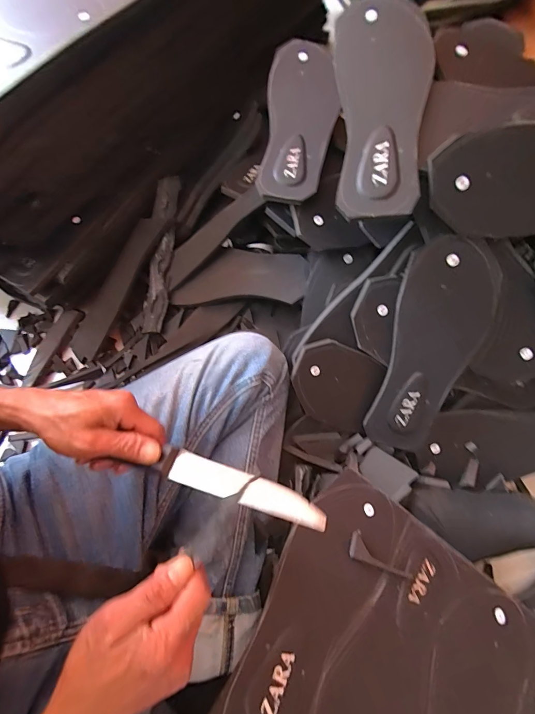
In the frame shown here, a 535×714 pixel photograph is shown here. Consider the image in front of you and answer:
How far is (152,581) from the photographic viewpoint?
0.835 ft

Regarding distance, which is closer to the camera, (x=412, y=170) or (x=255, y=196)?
(x=412, y=170)

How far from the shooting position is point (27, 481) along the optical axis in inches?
15.14

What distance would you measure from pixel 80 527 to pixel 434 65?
1.944 ft

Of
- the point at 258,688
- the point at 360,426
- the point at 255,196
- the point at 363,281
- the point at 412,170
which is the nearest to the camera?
the point at 258,688

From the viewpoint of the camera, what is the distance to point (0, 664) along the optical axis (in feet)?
0.937

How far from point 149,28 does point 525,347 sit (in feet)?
2.023

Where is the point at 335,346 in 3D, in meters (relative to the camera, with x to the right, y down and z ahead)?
(0.083, -0.012, 0.432)

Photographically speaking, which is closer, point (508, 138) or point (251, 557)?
point (508, 138)

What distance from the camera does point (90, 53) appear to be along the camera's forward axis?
40.7cm

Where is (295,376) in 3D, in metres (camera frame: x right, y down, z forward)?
(0.035, 0.025, 0.438)

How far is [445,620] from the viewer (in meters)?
0.361

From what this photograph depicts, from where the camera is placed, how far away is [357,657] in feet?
1.075

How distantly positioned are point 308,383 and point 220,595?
261 mm

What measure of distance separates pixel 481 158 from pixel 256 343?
0.292 m

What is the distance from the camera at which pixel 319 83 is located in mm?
476

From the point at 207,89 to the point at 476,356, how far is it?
1.965ft

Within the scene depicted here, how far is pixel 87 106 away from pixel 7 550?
0.511 metres

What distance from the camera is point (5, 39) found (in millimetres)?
410

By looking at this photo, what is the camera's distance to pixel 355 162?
36.0 centimetres

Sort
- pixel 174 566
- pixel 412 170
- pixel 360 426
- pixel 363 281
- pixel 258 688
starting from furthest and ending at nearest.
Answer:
pixel 360 426 > pixel 363 281 > pixel 412 170 > pixel 258 688 > pixel 174 566

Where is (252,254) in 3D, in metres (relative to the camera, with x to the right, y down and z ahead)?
(-0.022, -0.157, 0.540)

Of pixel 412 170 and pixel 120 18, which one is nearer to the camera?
pixel 412 170
